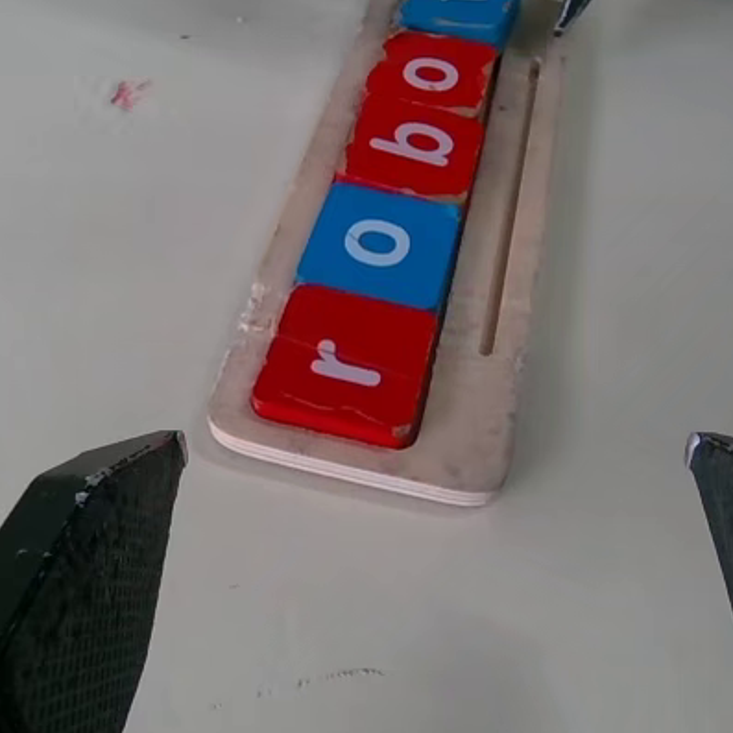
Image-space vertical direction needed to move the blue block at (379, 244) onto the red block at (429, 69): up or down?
Up.

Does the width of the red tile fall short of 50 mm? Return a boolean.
True

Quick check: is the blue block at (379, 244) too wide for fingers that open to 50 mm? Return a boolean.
False

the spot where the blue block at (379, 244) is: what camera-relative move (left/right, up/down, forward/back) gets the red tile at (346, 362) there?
Right by 7 mm, then up by 26 mm, then forward by 15 mm.

